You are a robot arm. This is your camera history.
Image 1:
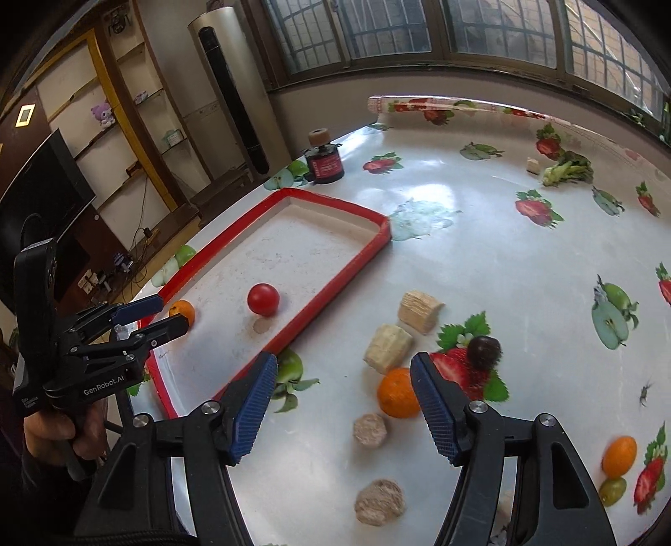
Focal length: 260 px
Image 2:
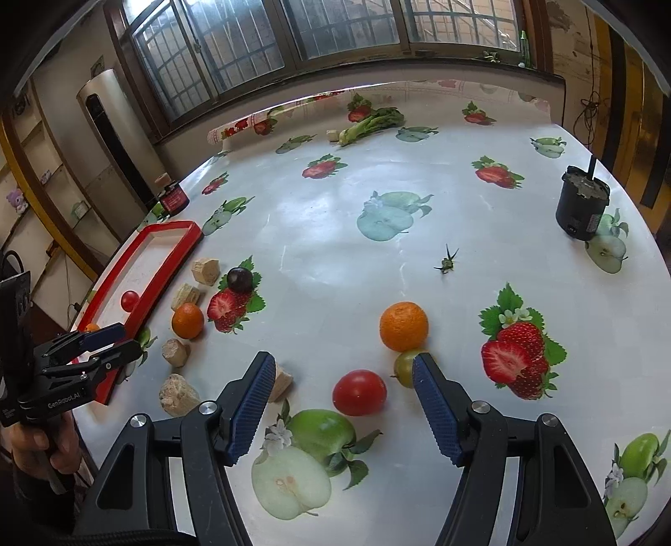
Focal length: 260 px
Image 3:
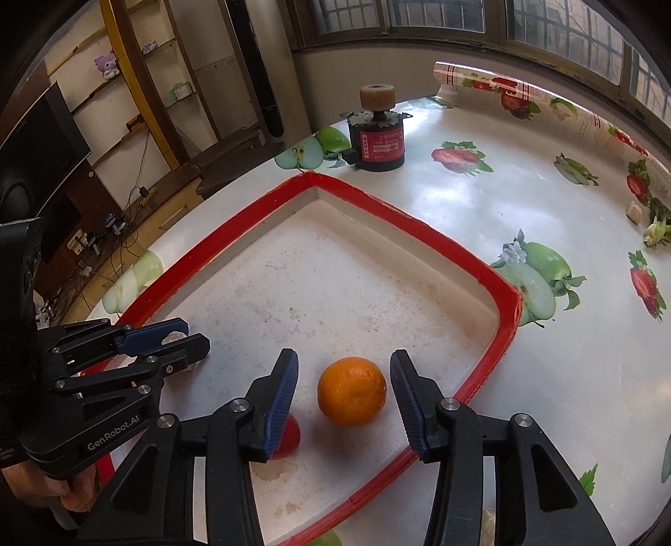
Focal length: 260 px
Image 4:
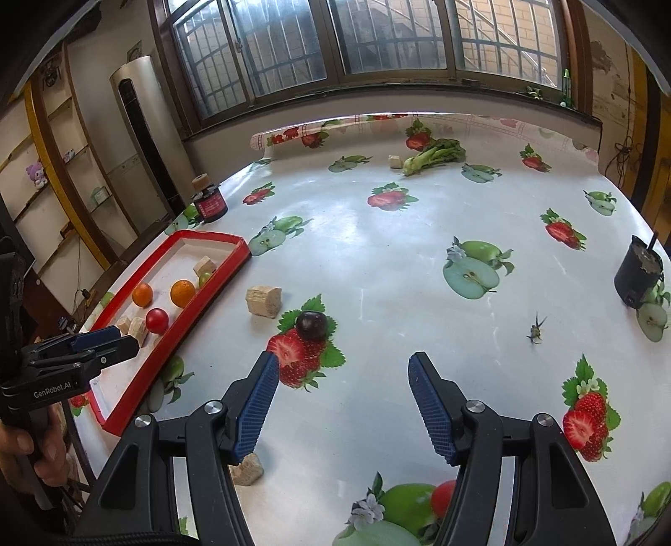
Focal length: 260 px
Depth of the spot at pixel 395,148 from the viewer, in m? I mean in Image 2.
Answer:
about 0.374 m
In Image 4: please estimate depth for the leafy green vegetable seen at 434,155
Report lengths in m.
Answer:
about 0.407 m
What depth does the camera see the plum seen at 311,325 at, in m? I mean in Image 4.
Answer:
about 0.210 m
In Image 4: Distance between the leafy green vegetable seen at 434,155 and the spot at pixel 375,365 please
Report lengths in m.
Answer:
about 0.397 m
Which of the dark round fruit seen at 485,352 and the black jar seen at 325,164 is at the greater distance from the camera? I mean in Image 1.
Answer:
the black jar
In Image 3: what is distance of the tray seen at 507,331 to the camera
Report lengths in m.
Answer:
about 0.114 m
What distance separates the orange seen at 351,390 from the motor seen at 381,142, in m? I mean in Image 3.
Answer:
about 0.222 m
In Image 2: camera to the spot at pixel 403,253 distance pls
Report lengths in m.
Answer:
about 0.234 m
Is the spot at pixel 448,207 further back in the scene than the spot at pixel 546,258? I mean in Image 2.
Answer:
yep
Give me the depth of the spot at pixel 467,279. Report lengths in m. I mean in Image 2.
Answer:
about 0.200 m
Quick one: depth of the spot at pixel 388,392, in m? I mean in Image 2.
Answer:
about 0.163 m
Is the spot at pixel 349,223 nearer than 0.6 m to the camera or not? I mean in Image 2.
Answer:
yep
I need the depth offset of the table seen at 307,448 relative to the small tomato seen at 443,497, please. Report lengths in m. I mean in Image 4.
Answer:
about 0.054 m
